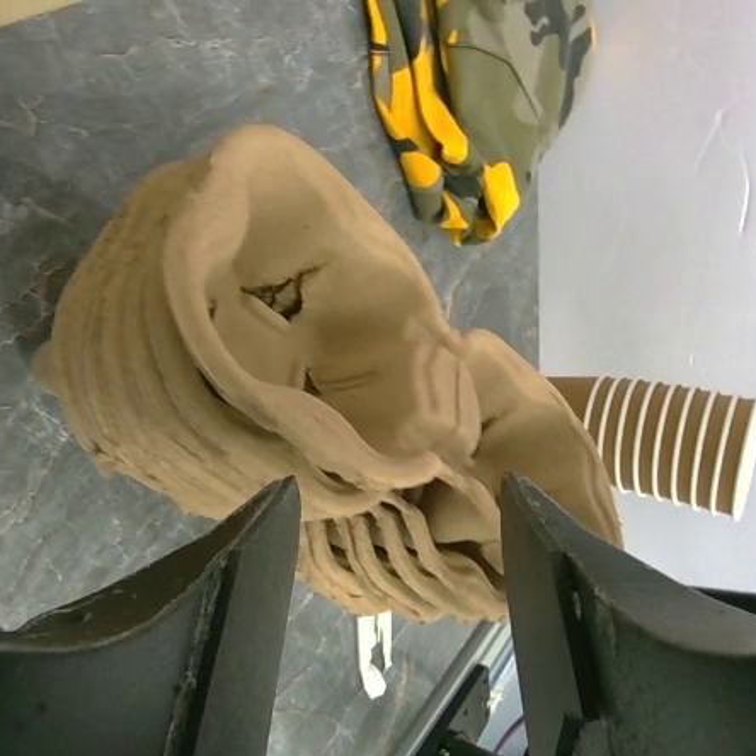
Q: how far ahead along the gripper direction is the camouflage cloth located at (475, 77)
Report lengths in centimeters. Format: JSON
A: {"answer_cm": 33.0}
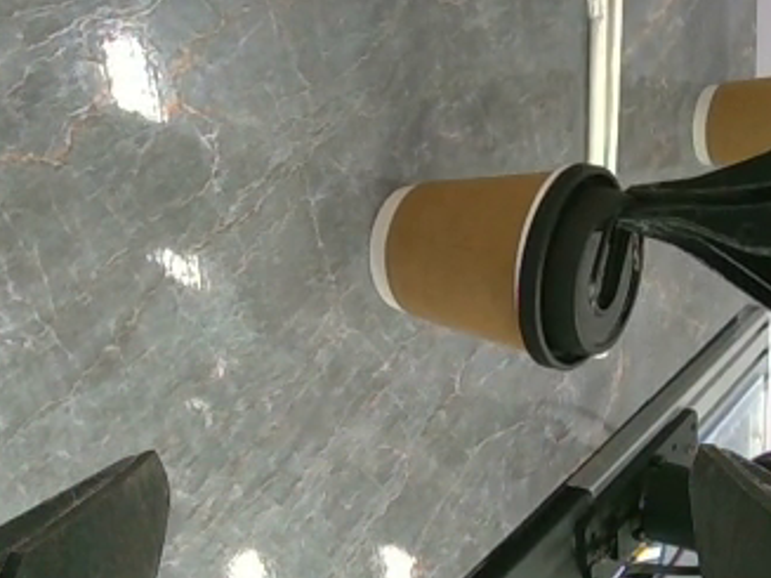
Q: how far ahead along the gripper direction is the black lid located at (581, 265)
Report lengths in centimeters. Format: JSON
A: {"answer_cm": 18.1}
